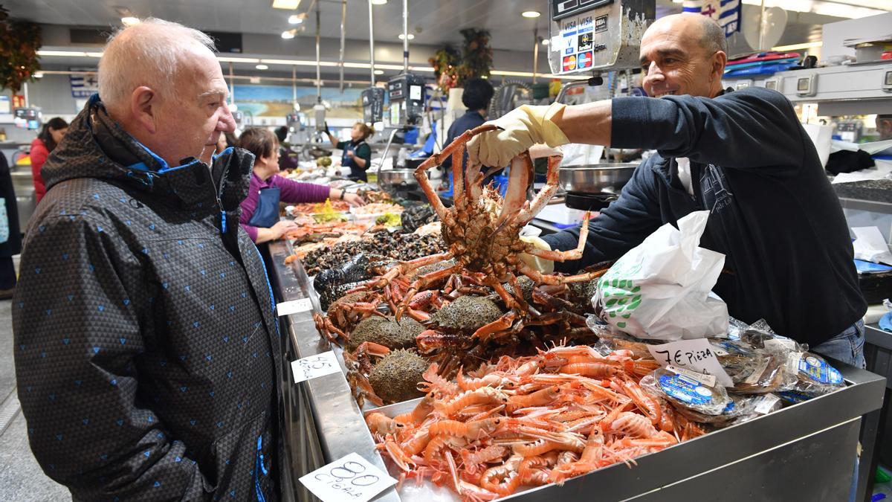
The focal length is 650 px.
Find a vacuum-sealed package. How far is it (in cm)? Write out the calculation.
Pixel: (687, 392)
Opposite edges: (642, 378), (728, 404)
Size in pixels = sqrt((728 - 642)^2 + (404 - 378)^2) = 90 px
Actual size ≈ 15.7 cm
Distance = focal length * actual size / size in pixels = 650 * 15.7 / 90 = 113.4 cm
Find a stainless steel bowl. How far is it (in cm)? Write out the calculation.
Pixel: (596, 178)
Opposite edges: (560, 181), (634, 171)
Size in pixels = sqrt((634 - 560)^2 + (181 - 171)^2) = 75 px
Actual size ≈ 25.5 cm
Distance = focal length * actual size / size in pixels = 650 * 25.5 / 75 = 221.0 cm
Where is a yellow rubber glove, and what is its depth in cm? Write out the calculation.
Pixel: (517, 134)
Opposite edges: (468, 155), (566, 106)
Size in pixels = sqrt((566 - 468)^2 + (155 - 106)^2) = 110 px
Actual size ≈ 20.5 cm
Distance = focal length * actual size / size in pixels = 650 * 20.5 / 110 = 121.1 cm
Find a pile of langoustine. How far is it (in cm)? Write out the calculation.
Pixel: (530, 423)
Opposite edges: (377, 445), (696, 423)
Size in pixels = sqrt((696 - 377)^2 + (445 - 423)^2) = 320 px
Actual size ≈ 55.0 cm
Distance = focal length * actual size / size in pixels = 650 * 55.0 / 320 = 111.7 cm
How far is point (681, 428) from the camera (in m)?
1.128
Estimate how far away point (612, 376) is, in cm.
123.2
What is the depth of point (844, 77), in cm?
246.0
